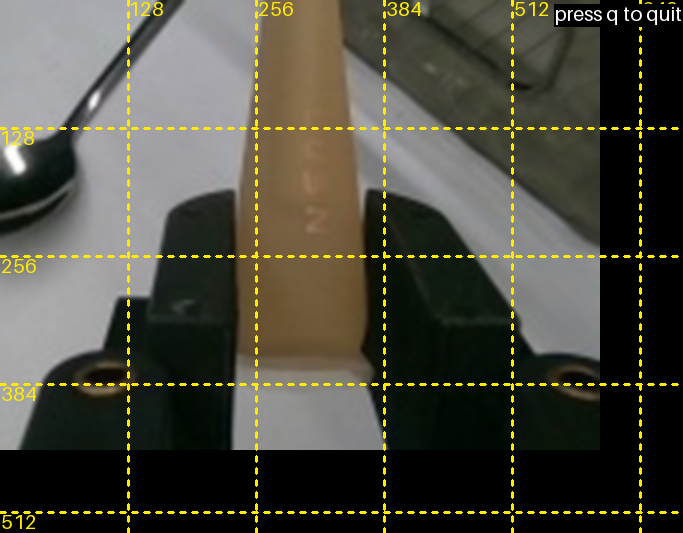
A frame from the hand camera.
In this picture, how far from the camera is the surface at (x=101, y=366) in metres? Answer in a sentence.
The surface at (x=101, y=366) sits about 0.066 metres away.
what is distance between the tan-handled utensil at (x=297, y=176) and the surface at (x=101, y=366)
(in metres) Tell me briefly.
About 0.035 metres, straight-line.
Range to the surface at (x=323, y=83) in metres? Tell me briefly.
About 0.097 metres from the camera.
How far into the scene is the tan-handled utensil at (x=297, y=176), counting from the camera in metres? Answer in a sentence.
Its depth is about 0.091 metres.
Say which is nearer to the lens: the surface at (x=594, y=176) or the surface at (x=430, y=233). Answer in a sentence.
It's the surface at (x=430, y=233).
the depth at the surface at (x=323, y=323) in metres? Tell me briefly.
Depth: 0.088 metres.
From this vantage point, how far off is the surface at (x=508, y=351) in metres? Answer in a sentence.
Its depth is about 0.073 metres.
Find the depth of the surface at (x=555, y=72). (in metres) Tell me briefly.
Looks like 0.181 metres.
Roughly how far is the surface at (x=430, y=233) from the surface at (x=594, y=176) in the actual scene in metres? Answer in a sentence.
The distance is about 0.118 metres.
